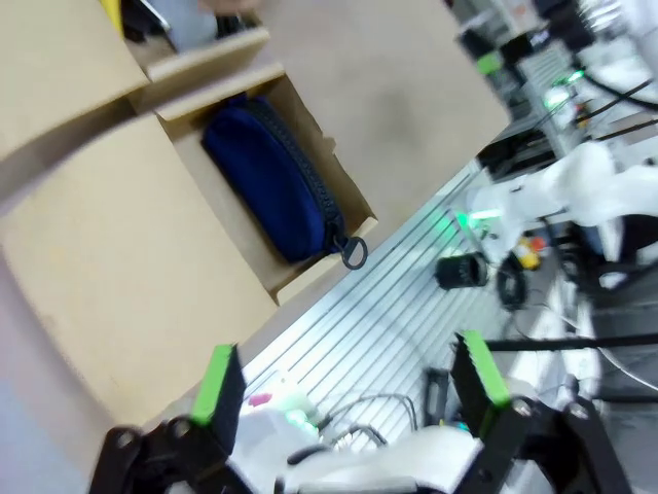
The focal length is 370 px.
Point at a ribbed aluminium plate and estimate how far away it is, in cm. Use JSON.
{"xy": [387, 323], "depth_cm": 76.3}
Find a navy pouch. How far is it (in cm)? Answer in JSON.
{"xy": [248, 141], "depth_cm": 42.1}
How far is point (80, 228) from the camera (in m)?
0.287
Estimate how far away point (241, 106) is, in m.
0.406
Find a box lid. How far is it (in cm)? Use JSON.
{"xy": [124, 262], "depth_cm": 30.6}
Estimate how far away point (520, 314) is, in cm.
102.9
